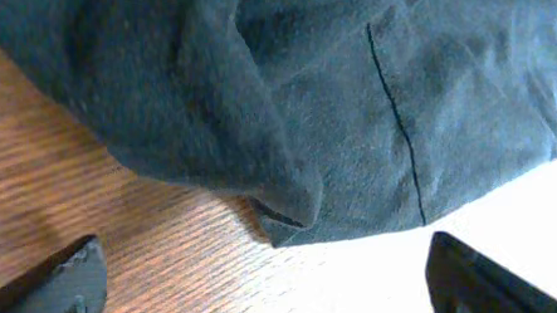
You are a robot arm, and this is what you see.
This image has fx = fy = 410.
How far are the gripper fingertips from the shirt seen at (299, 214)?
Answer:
about 1.5 centimeters
